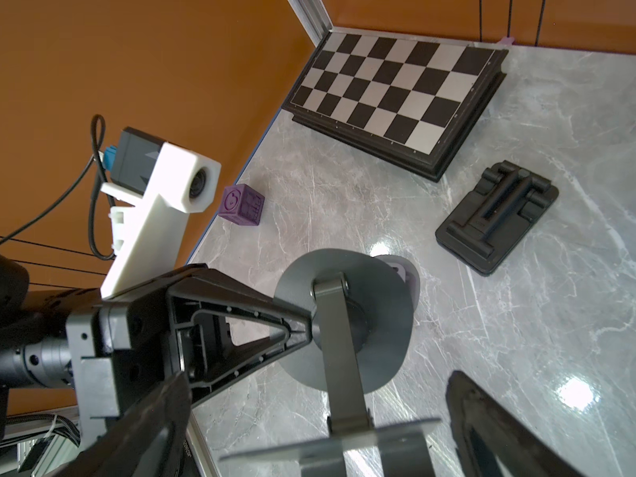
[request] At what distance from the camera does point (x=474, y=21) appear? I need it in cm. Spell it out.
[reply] Thirty-eight centimetres
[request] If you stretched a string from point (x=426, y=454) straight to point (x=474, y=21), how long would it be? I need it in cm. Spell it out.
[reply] Forty-nine centimetres
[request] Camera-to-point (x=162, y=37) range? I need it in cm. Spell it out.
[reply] Forty-four centimetres
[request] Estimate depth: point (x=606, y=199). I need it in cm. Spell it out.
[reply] Twenty-six centimetres
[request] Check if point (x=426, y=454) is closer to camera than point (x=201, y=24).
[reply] Yes
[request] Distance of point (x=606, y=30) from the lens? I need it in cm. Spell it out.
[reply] Twenty-nine centimetres
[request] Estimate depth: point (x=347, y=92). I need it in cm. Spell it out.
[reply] Forty-three centimetres
